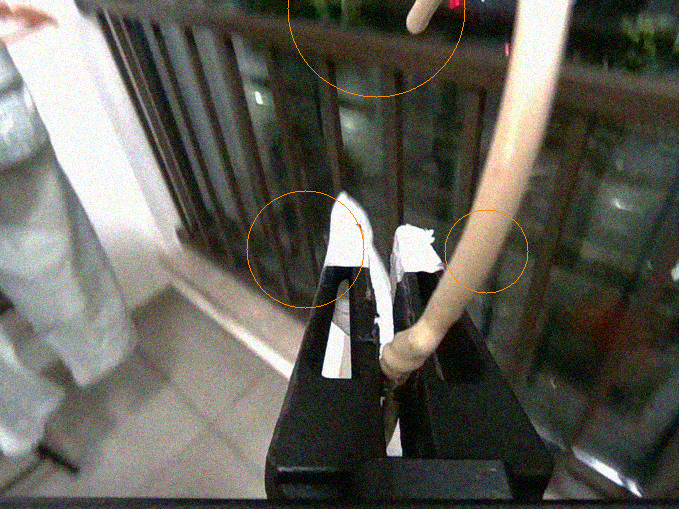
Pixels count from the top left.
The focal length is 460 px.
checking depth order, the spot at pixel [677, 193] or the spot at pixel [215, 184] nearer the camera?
the spot at pixel [677, 193]
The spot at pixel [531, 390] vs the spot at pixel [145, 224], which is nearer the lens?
the spot at pixel [531, 390]
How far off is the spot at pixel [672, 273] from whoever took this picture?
approx. 52.6 cm
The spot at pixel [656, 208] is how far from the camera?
approx. 49.6 cm
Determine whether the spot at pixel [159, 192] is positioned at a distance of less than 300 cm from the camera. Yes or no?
yes
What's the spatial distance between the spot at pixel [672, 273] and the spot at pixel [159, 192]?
approx. 137.1 cm
